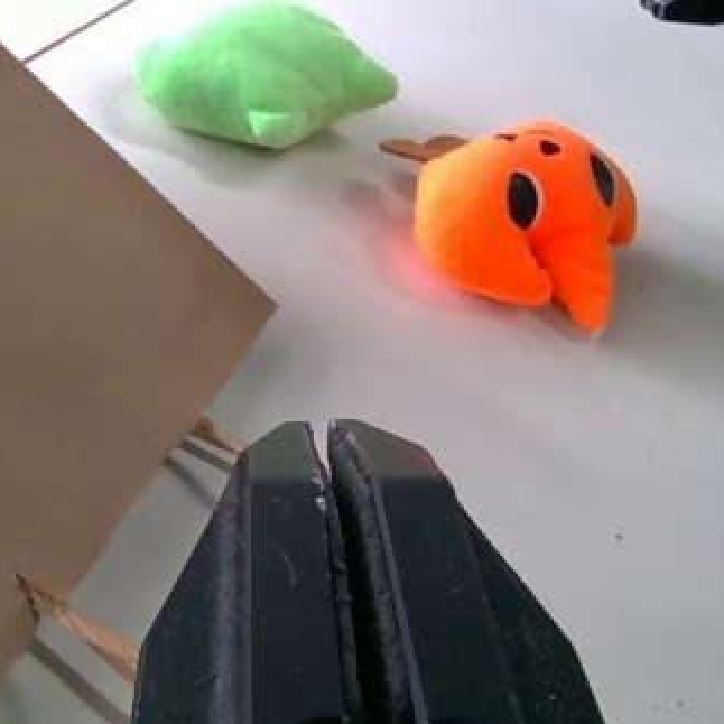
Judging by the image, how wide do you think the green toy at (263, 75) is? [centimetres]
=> Probably around 8.2 cm.
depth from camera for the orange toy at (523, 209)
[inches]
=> That's 12.8 in.
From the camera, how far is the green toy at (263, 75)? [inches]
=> 13.9 in, roughly.
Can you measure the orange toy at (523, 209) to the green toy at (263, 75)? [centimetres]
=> About 11.4 cm apart.
